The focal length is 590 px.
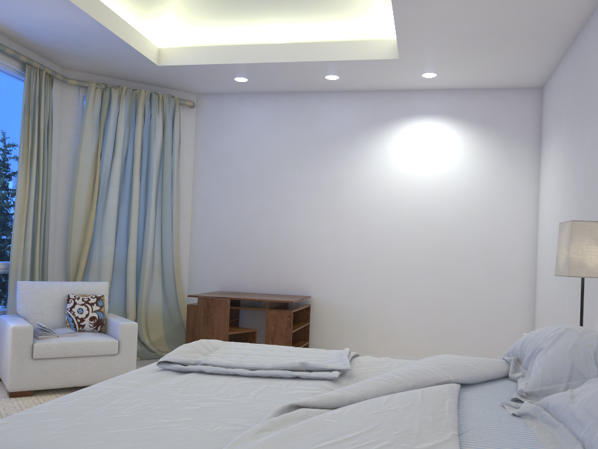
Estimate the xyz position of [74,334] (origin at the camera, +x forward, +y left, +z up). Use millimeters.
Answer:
(3903, 1503, -734)

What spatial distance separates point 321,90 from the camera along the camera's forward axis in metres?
5.47

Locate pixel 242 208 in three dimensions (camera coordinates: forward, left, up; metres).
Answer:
(5.59, 0.54, 0.15)

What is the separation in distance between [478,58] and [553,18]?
793mm

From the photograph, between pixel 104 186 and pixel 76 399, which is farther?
pixel 104 186

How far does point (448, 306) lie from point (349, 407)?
3.81 meters

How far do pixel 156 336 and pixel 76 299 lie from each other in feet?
4.23

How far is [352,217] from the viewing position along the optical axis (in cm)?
536

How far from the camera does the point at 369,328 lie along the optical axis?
5.26 m

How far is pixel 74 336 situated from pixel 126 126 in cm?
214

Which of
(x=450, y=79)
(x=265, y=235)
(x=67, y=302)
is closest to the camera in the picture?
(x=67, y=302)

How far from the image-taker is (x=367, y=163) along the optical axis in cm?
536

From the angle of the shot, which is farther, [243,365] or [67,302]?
[67,302]

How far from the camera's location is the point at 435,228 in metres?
5.20

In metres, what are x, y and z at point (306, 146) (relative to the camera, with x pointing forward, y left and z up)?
(5.49, -0.07, 0.73)

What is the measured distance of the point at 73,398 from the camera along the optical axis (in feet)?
5.51

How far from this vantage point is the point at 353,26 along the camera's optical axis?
4.64 metres

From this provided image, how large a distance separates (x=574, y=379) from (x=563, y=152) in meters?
2.62

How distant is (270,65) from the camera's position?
4808 millimetres

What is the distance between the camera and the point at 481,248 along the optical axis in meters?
5.10

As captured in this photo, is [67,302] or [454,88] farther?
[454,88]

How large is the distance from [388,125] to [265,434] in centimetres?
434

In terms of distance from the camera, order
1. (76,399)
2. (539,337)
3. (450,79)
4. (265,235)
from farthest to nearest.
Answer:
(265,235), (450,79), (539,337), (76,399)
